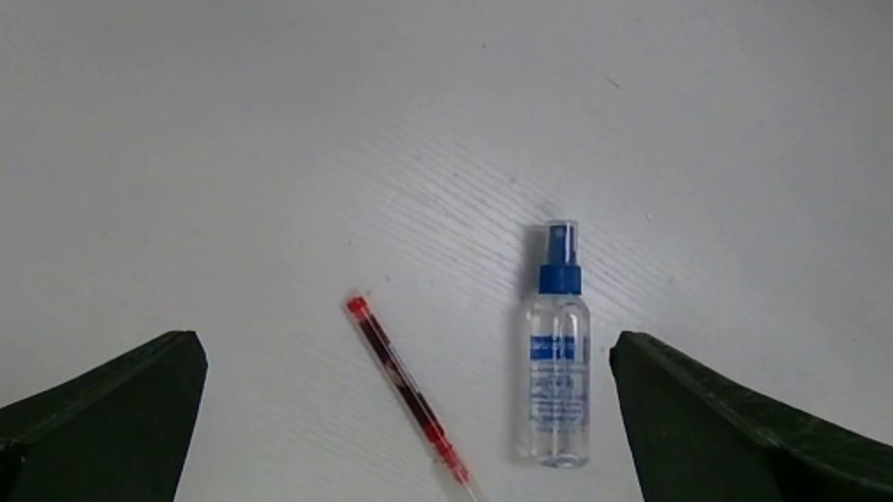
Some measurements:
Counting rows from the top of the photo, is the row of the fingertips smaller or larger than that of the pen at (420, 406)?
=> smaller
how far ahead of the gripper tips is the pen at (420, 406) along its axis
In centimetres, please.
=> 8.9 cm
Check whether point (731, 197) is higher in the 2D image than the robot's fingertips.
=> yes
